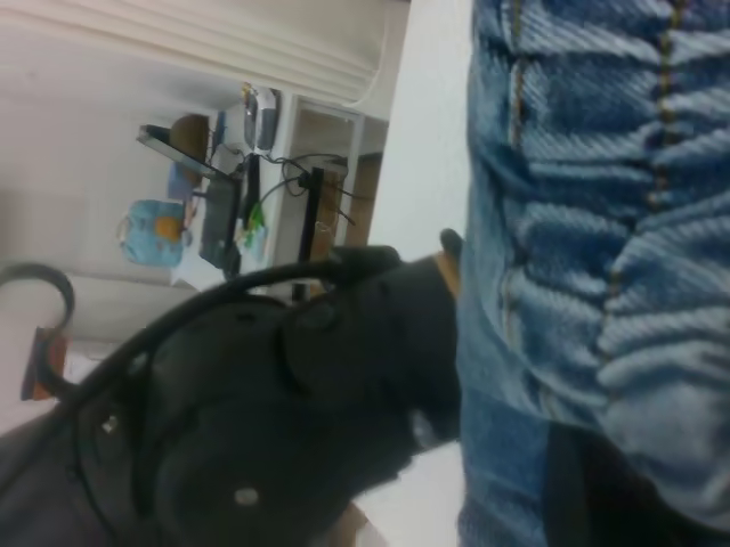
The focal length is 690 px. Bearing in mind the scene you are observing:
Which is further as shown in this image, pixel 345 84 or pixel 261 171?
pixel 261 171

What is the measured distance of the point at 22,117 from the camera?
2.694 m

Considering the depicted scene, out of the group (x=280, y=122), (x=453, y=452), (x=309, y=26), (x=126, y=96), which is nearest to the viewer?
(x=453, y=452)

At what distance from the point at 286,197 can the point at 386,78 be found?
2.349 ft

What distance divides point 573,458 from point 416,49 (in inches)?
26.96

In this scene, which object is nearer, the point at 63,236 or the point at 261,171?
the point at 261,171

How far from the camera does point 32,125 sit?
2714 millimetres

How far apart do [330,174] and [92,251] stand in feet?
5.144

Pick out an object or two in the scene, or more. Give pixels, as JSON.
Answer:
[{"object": "ruffled waistband", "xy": [617, 228]}]

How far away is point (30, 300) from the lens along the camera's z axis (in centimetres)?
292.2

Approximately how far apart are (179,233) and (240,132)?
32.05 inches

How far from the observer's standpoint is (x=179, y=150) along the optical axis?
2.208 metres

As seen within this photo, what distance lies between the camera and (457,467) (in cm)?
58.0

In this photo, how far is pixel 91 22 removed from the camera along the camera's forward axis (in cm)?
76.8

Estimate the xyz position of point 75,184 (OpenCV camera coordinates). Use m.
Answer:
(-1.151, -0.394, 2.837)

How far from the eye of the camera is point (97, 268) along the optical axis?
2.977 metres

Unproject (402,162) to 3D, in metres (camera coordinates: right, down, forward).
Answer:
(0.045, -0.126, 0.737)

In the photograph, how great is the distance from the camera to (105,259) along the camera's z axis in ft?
9.765
